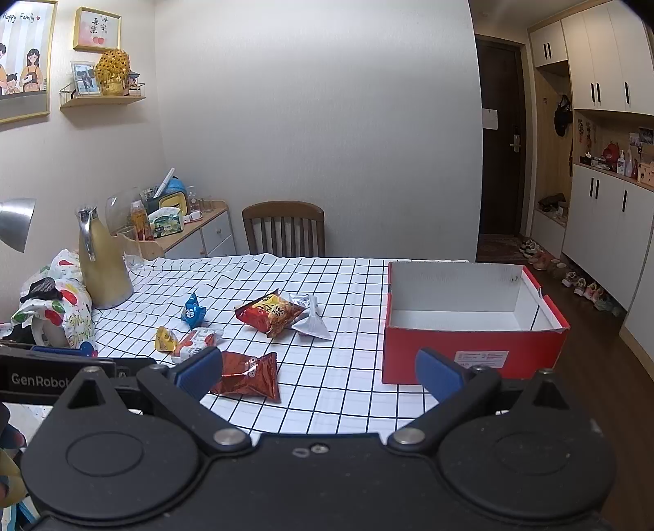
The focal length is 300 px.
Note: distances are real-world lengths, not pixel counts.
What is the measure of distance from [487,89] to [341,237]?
94.40 inches

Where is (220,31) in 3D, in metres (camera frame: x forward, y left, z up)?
(1.105, 0.515, 1.259)

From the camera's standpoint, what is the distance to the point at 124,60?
2.760 feet

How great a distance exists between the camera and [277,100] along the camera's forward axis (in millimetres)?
1270

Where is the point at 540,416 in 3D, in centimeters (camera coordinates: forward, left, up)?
(5.4, -5.3, -3.3)

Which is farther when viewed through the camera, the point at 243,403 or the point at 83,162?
the point at 83,162

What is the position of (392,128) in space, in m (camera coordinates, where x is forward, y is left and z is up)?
(1.264, -0.331, 0.698)

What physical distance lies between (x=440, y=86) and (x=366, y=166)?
543 millimetres

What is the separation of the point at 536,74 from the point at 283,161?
9.043ft

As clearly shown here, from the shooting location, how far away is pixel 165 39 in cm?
112.1

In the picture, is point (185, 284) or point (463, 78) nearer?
point (185, 284)

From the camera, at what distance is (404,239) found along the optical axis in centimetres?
150.5

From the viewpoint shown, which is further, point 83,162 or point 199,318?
point 83,162

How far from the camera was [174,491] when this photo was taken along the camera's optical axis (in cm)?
3.7

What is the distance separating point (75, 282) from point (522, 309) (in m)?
1.056

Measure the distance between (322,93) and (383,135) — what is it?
0.349 m

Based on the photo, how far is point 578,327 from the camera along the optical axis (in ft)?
4.852

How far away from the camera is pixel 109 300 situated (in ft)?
2.319

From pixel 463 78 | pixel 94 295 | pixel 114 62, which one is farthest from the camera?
pixel 463 78

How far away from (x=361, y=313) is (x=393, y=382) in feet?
0.680

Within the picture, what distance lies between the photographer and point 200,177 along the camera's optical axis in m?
1.494

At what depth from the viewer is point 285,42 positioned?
1122mm

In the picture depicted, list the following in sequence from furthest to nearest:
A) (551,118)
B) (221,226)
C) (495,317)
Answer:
(551,118) > (221,226) > (495,317)
